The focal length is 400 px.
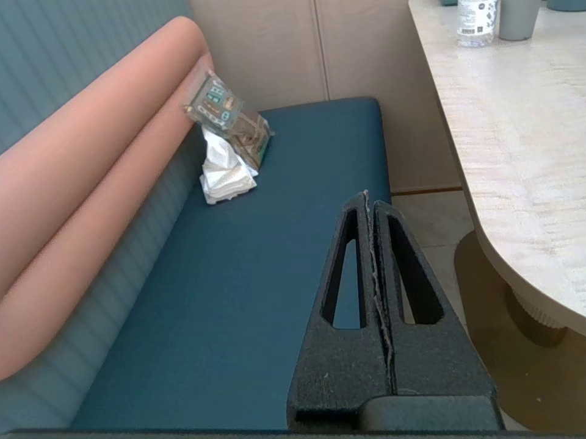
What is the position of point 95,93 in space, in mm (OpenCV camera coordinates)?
(-359, -232, 756)

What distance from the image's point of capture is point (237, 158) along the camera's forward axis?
1075 mm

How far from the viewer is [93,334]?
74.4 cm

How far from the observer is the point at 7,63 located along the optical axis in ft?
2.014

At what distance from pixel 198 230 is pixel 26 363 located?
0.457 metres

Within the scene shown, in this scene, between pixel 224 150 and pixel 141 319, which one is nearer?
pixel 141 319

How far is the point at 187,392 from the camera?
25.34 inches

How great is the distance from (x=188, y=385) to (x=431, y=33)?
0.848 metres

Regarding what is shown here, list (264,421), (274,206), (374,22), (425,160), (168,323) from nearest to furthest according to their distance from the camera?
(264,421) < (168,323) < (274,206) < (374,22) < (425,160)

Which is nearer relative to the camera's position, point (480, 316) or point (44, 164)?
point (44, 164)

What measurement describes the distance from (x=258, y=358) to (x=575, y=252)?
19.78 inches

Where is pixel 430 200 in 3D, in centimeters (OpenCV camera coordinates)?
(58.9, -8.3, 161.6)

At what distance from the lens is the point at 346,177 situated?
3.349 ft

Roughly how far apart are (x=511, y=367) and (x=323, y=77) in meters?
1.120

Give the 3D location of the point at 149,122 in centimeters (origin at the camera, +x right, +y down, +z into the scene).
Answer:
(-31.1, -21.4, 89.9)

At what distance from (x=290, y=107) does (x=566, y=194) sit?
116.6cm

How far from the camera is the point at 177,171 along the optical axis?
1.066 metres

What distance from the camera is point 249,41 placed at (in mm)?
1373

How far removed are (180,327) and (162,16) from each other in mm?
821

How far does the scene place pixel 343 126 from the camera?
4.065 feet

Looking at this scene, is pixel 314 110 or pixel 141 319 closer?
pixel 141 319

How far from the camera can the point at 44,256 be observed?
610 millimetres

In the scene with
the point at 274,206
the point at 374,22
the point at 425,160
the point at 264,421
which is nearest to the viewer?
the point at 264,421
